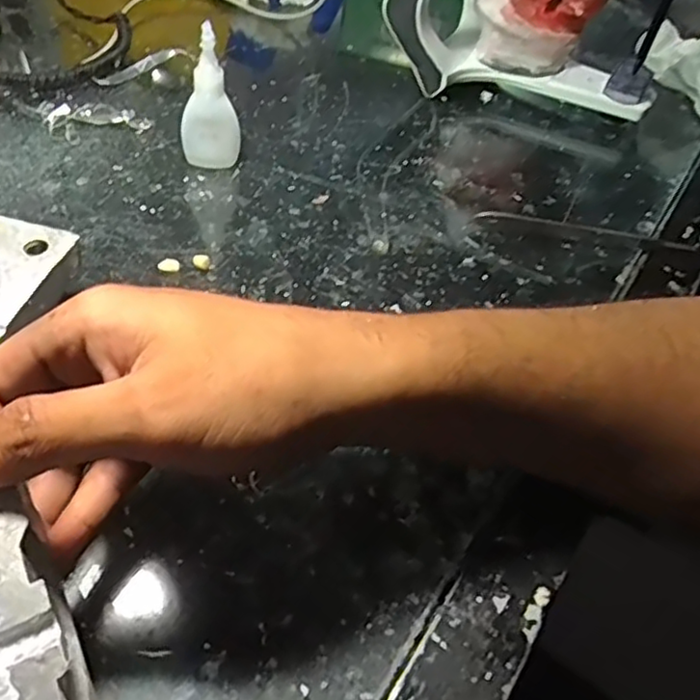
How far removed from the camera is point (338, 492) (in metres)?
0.28

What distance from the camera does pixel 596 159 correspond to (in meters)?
0.50

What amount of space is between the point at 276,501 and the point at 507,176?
0.27m

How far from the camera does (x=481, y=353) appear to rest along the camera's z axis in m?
0.23

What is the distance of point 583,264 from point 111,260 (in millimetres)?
263

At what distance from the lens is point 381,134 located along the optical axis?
456mm

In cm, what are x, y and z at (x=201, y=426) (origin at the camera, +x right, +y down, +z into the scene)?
(-4.1, 2.1, 18.5)

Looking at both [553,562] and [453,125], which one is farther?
[453,125]

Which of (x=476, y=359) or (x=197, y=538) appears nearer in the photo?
(x=476, y=359)

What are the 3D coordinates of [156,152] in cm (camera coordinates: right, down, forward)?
(-12.5, -12.8, 41.7)

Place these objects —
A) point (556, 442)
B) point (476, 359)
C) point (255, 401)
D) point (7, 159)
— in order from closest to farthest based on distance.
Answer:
point (255, 401)
point (476, 359)
point (556, 442)
point (7, 159)

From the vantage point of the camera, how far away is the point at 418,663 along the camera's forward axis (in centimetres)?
24.9

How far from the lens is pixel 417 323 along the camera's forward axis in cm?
22.6

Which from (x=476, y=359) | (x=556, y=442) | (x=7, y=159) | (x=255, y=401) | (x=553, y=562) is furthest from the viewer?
(x=7, y=159)

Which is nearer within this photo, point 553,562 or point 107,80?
point 553,562

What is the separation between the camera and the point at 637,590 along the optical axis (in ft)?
1.56

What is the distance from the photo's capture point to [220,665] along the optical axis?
23.7cm

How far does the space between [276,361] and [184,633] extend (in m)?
0.11

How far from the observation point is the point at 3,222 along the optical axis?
0.30m

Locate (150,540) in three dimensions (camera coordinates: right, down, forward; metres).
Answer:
(-0.077, 0.073, 0.258)

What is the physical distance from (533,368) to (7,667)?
0.588 ft

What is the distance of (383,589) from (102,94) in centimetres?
38.2
